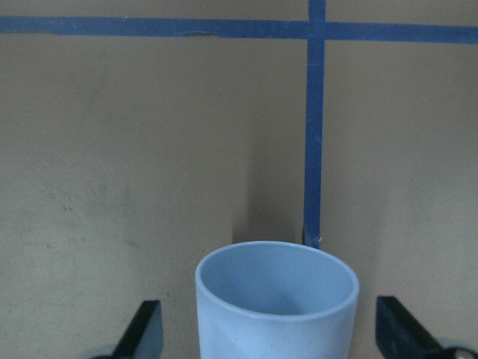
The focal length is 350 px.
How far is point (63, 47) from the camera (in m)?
0.190
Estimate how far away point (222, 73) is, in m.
0.195
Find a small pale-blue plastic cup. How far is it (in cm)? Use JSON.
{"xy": [274, 299], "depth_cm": 19.8}
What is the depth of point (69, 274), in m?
0.206
